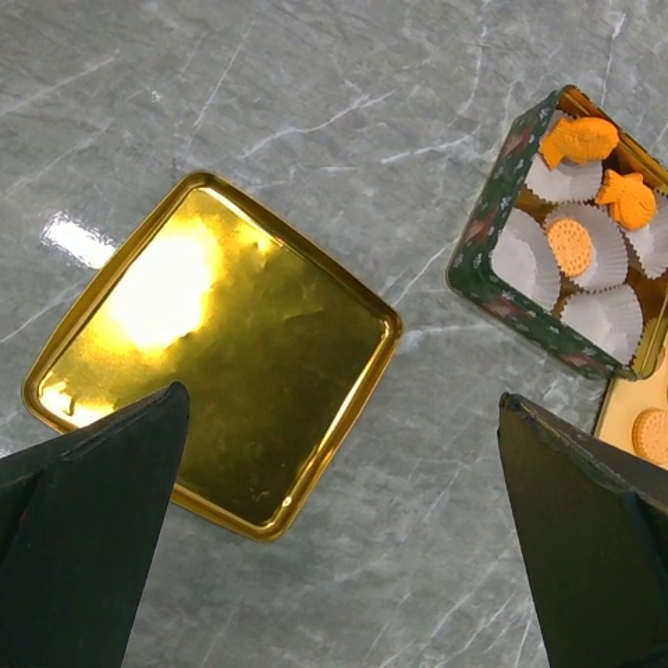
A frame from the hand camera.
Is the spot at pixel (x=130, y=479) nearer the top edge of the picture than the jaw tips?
no
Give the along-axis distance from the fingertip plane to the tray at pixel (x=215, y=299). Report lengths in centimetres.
roughly 15.4cm
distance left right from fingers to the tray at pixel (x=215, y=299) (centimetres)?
left by 8.9cm
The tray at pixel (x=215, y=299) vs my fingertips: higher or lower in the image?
higher
